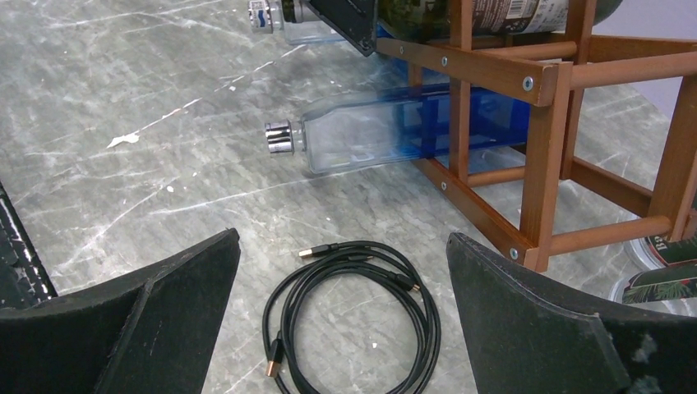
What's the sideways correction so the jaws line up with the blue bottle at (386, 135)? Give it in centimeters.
3.4 centimetres to the right
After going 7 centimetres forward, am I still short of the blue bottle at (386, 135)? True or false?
true
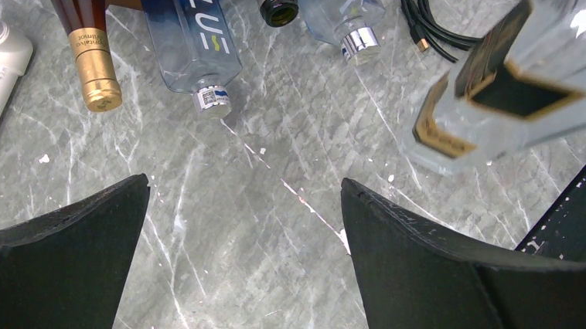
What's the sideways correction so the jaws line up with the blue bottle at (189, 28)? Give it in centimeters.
5.8 centimetres to the left
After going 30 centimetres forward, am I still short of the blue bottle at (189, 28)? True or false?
false
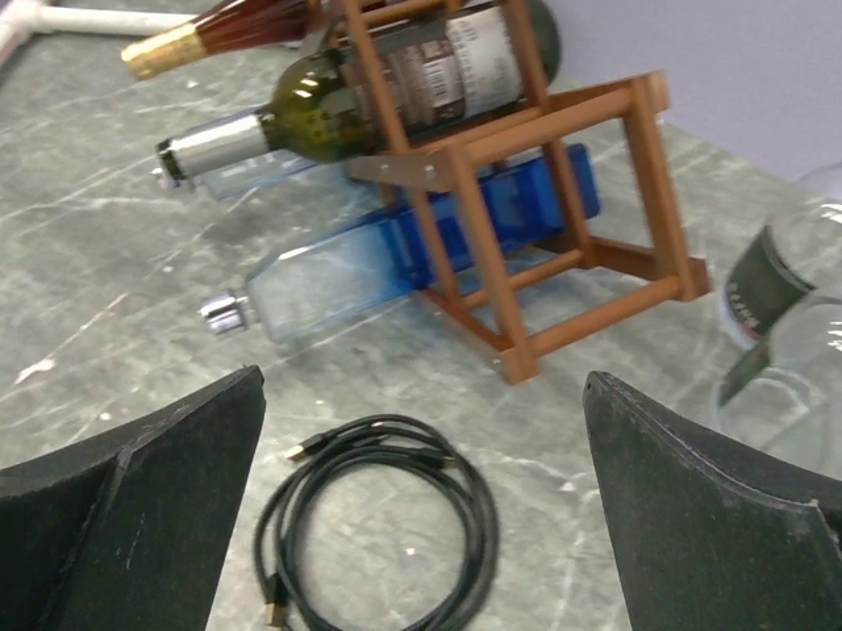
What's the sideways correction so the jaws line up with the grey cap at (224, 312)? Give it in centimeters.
15.0 centimetres to the left
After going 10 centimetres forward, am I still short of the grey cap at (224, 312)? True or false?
true
